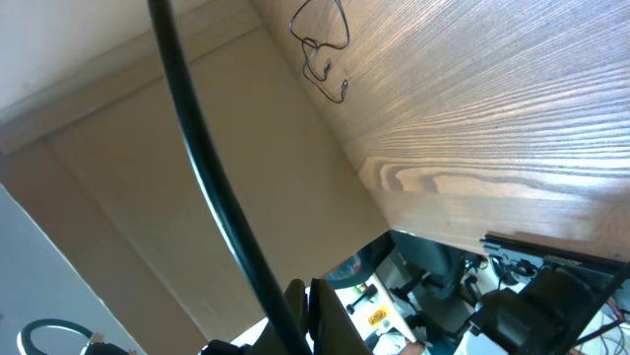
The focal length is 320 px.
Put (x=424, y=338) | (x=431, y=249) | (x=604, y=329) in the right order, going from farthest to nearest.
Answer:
(x=424, y=338)
(x=431, y=249)
(x=604, y=329)

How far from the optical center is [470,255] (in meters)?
2.08

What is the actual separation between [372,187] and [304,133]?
23.9 centimetres

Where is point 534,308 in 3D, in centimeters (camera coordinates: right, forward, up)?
(26.3, 37.4, -15.5)

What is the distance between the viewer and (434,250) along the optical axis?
150.6cm

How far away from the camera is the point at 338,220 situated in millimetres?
907

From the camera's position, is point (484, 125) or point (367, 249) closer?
point (484, 125)

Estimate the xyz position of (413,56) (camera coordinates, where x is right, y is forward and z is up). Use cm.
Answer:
(14.6, 45.6, 17.2)

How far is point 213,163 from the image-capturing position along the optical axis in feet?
0.20

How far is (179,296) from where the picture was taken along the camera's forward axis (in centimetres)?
84.7

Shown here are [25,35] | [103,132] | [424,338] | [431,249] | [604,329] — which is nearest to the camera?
[604,329]

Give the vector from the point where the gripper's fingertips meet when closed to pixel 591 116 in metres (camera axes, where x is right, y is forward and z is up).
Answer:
(0.267, 0.207, 0.092)

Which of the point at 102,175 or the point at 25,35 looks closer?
the point at 25,35

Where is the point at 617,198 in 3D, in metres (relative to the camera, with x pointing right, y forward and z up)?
(0.316, 0.326, -0.022)

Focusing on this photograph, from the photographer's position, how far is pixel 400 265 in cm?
222.3

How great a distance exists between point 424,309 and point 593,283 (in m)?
2.03

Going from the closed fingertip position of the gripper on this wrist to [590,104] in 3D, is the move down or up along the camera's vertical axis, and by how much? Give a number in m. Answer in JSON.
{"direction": "up", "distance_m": 0.103}

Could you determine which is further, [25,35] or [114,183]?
[114,183]

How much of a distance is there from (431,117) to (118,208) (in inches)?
30.39

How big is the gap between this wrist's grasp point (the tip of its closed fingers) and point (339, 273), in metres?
2.05

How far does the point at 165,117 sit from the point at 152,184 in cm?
17.8

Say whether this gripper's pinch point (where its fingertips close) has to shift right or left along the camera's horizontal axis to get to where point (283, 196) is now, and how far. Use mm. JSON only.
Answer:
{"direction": "left", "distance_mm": 76}

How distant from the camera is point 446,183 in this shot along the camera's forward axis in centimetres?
57.2

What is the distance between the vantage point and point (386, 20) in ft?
1.51

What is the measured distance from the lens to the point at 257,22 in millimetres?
849

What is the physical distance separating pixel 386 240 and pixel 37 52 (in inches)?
72.13

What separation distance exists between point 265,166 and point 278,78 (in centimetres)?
24.0
